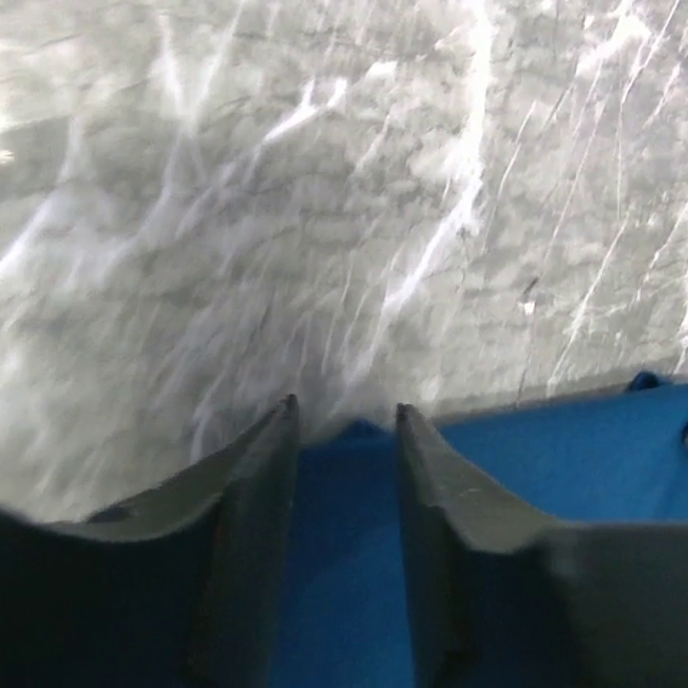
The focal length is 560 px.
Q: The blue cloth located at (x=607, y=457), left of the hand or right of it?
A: Right!
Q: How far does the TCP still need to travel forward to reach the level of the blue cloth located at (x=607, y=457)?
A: Still 2.0 cm.
